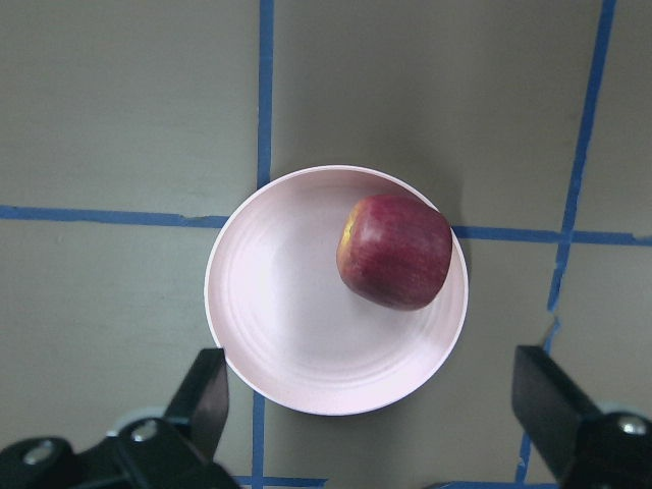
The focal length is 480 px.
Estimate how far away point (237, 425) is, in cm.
41.5
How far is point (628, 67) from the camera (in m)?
0.345
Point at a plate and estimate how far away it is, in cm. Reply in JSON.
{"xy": [322, 350], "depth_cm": 39.3}
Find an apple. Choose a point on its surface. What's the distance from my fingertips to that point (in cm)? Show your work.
Where the fingertips would meet: at (368, 358), depth ≈ 15.9 cm
Apple: at (394, 249), depth ≈ 29.6 cm
Ahead = object depth - fingertip depth = 29.6 - 15.9 = 13.7 cm
Right of the fingertips ≈ 2.6 cm
Down from the fingertips ≈ -3.5 cm
Total distance = sqrt(ahead^2 + right^2 + down^2) = sqrt(13.7^2 + 2.6^2 + (-3.5)^2) = 14.4 cm
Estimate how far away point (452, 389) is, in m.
0.411
